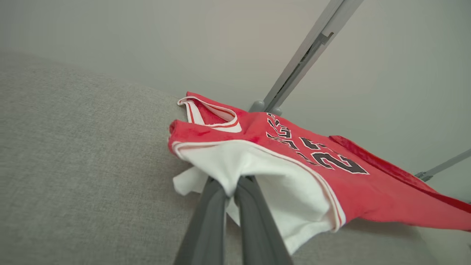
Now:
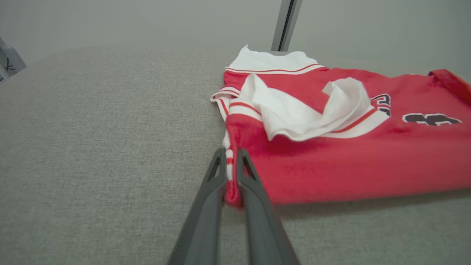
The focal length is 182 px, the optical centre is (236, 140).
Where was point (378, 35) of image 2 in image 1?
[369, 115]
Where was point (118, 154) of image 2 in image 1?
out of view
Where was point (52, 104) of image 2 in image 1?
out of view
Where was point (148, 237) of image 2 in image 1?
out of view
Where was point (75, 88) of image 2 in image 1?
out of view
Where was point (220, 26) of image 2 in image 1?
[217, 56]
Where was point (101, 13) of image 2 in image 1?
out of view
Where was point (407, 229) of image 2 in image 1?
out of view
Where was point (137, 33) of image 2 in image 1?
[106, 27]
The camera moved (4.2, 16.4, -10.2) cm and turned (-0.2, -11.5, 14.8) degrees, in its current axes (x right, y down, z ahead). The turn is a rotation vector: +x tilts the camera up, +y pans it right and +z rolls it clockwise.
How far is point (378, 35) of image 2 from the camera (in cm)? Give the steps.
In image 1: (369, 115)
Lens distortion: too large to triangulate
Depth by eye ≈ 66.4 cm
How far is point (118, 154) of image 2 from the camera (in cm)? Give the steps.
In image 1: out of view, so can't triangulate
Depth by eye ≈ 15.2 cm
